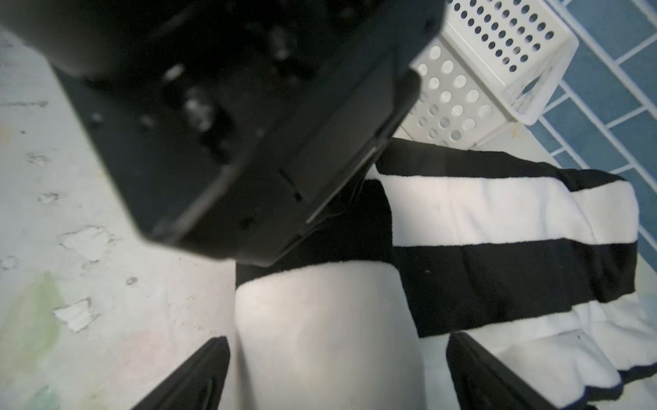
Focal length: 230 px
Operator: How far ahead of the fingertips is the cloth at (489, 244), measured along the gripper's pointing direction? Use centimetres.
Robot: To be level with the cloth at (489, 244), the gripper must still advance 10.3 centimetres.
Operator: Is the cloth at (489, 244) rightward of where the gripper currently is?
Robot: yes
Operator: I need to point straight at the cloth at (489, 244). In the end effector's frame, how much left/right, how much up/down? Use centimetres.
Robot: In the tool frame, pointing the fingers straight at the cloth at (489, 244) calls for a shift of 13.4 centimetres right and 2.4 centimetres down.
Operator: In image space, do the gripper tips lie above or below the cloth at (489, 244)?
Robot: The gripper tips appear below the cloth at (489, 244) in the image.
